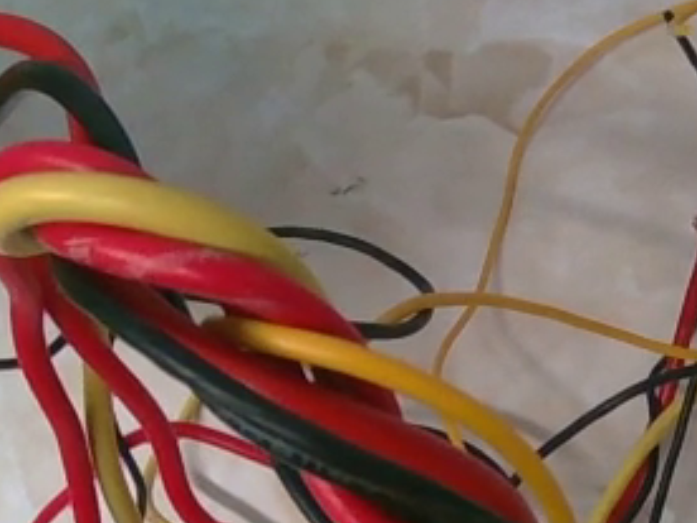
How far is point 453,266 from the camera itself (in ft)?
0.784

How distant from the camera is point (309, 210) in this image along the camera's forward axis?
0.892ft

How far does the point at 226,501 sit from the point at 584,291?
99mm

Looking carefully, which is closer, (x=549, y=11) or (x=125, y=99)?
(x=549, y=11)

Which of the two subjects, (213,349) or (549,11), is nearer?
(213,349)

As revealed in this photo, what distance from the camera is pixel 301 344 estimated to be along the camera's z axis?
70mm

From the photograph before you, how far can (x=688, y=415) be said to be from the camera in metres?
0.190

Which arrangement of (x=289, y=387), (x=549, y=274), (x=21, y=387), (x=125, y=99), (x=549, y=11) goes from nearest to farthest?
(x=289, y=387) < (x=549, y=274) < (x=549, y=11) < (x=21, y=387) < (x=125, y=99)

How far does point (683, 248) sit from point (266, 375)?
161 millimetres

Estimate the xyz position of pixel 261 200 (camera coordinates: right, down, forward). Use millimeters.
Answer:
(-23, -16, 282)

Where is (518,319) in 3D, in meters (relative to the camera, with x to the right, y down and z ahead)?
(0.039, 0.013, 0.222)

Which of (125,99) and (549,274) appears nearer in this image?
(549,274)

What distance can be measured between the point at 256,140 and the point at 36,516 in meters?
0.119

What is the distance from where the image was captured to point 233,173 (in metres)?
0.294

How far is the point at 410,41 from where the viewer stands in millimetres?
283

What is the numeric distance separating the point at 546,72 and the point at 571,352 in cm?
8.0

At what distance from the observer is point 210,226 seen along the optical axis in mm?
69

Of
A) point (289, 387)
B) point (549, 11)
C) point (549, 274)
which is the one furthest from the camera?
point (549, 11)

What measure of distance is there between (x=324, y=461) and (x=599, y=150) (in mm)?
181

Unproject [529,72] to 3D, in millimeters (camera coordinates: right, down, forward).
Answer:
(47, -48, 256)

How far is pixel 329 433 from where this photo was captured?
0.068 meters

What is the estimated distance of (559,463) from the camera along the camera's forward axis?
0.200 metres
